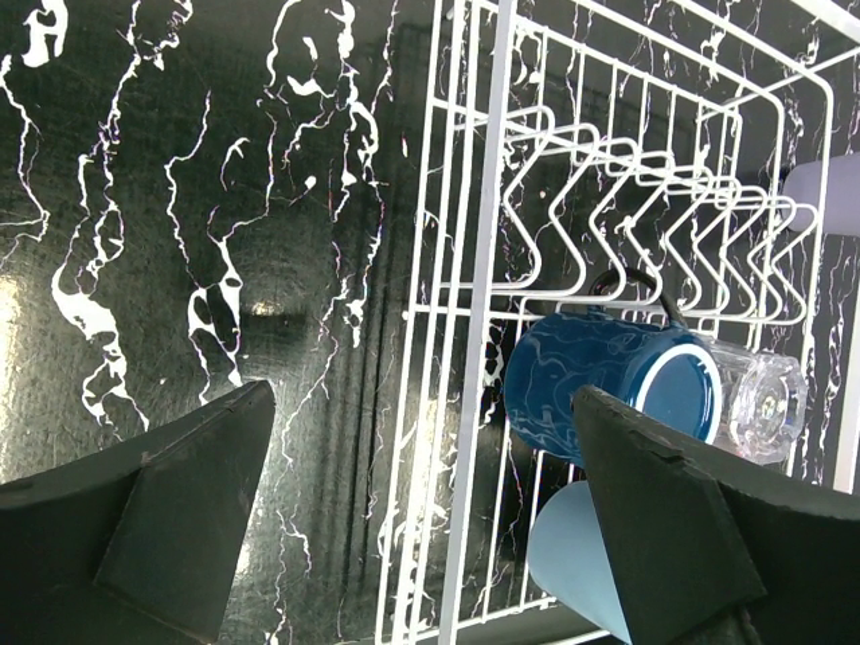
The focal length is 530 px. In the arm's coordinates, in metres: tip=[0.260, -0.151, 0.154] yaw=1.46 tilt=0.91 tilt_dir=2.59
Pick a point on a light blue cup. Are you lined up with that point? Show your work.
Light blue cup: at (569, 561)
Spot straight below the gripper: (295, 346)
Error right in the image: about 0.145 m
Error up in the image: about -0.128 m
Image right, in the arm's axes = (cos(yaw), sin(yaw)) = (cos(1.46), sin(1.46)) = (0.111, 0.994)
Image up, in the arm's axes = (-sin(yaw), cos(yaw)) = (-0.994, 0.111)
Move = error right * image right + error up * image up = 0.145 * (0.111, 0.994) + (-0.128) * (-0.994, 0.111) = (0.143, 0.130) m
Goal = tip + move = (0.260, -0.151) + (0.143, 0.130) = (0.403, -0.021) m
Length of the move = sqrt(0.143^2 + 0.130^2) = 0.193 m
Lined up (within 0.02 m)? 0.193 >= 0.02, so no
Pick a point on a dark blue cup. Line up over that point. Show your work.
Dark blue cup: at (655, 368)
Spot straight below the gripper: (295, 346)
Error right in the image: about 0.141 m
Error up in the image: about -0.005 m
Image right, in the arm's axes = (cos(yaw), sin(yaw)) = (cos(1.46), sin(1.46)) = (0.111, 0.994)
Image up, in the arm's axes = (-sin(yaw), cos(yaw)) = (-0.994, 0.111)
Move = error right * image right + error up * image up = 0.141 * (0.111, 0.994) + (-0.005) * (-0.994, 0.111) = (0.021, 0.140) m
Goal = tip + move = (0.260, -0.151) + (0.021, 0.140) = (0.281, -0.011) m
Length of the move = sqrt(0.021^2 + 0.140^2) = 0.142 m
Already lined up (within 0.02 m)? 0.142 >= 0.02, so no
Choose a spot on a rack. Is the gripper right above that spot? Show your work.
Rack: at (610, 155)
Spot straight below the gripper: (295, 346)
Error right in the image: about 0.224 m
Error up in the image: about 0.129 m
Image right, in the arm's axes = (cos(yaw), sin(yaw)) = (cos(1.46), sin(1.46)) = (0.111, 0.994)
Image up, in the arm's axes = (-sin(yaw), cos(yaw)) = (-0.994, 0.111)
Move = error right * image right + error up * image up = 0.224 * (0.111, 0.994) + 0.129 * (-0.994, 0.111) = (-0.103, 0.237) m
Goal = tip + move = (0.260, -0.151) + (-0.103, 0.237) = (0.157, 0.086) m
Length of the move = sqrt((-0.103)^2 + 0.237^2) = 0.258 m
Lined up (within 0.02 m)? 0.258 >= 0.02, so no
